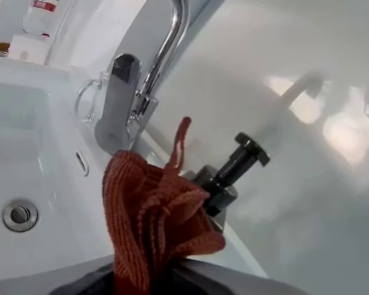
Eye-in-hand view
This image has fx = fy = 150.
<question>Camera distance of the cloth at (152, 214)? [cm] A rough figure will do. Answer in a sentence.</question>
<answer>The camera is separated from the cloth at (152, 214) by 8 cm.</answer>
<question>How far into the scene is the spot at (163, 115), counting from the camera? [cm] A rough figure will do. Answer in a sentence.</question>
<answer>The estimated depth of the spot at (163, 115) from the camera is 47 cm.</answer>
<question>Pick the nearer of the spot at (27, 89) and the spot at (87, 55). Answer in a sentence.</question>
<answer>Of the spot at (87, 55) and the spot at (27, 89), the one nearer the lens is the spot at (27, 89).</answer>
